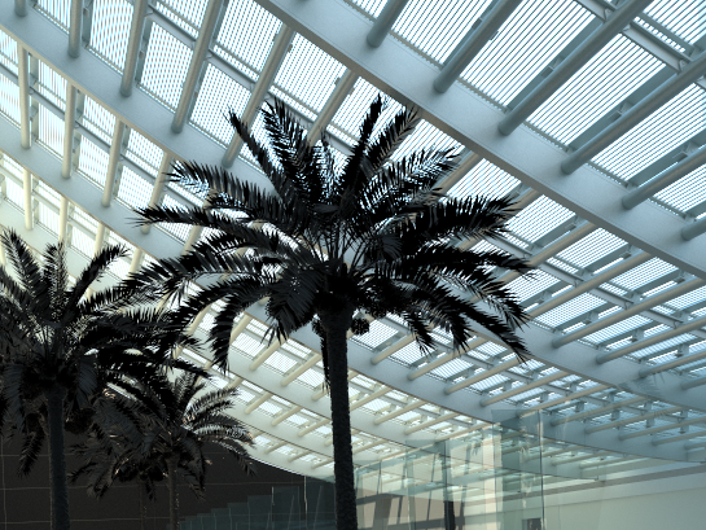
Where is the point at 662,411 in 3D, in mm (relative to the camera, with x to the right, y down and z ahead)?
(2481, 1125, 8946)

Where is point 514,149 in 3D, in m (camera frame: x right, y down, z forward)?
(2.08, -1.43, 15.10)

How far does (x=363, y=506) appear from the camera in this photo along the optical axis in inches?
642

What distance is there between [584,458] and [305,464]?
114ft

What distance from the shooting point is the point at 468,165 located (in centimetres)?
1623

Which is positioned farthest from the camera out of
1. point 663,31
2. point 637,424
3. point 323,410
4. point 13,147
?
point 323,410

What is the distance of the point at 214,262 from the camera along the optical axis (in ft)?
46.8

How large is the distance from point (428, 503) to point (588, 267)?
247 inches

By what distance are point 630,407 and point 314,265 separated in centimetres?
495

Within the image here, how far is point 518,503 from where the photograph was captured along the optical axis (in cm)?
1096

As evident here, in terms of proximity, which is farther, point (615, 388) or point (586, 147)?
point (586, 147)

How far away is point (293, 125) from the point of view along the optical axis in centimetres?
1389

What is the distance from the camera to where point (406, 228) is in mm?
14580

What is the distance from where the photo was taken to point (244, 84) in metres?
17.8

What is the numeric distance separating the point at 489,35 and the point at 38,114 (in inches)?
543

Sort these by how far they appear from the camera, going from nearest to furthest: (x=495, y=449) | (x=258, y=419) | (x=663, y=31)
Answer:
(x=495, y=449), (x=663, y=31), (x=258, y=419)

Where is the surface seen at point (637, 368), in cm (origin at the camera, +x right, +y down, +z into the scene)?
(548, 190, 2169)

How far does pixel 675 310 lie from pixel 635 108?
250 inches

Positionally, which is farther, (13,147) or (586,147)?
(13,147)

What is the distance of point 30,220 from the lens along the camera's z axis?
30.8 meters

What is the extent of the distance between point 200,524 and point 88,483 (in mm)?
7714

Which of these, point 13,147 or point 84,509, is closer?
point 13,147

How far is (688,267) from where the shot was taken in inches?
611
